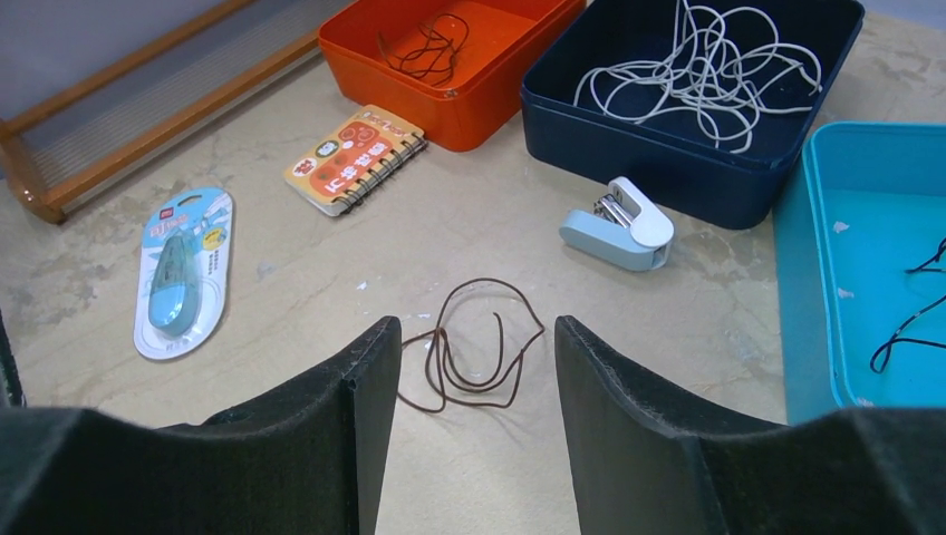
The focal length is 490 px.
Prompt: If you cropped inward from the right edge of this photo, which would be cut off first, the stapler seen at 625,234 or the small notebook seen at 336,173?
A: the small notebook B: the stapler
Response: B

Prompt: Splitting the picture with one vertical line so the stapler seen at 625,234 and the small notebook seen at 336,173 land on different sides, which side gets the stapler seen at 625,234: right or left?
A: right B: left
Response: A

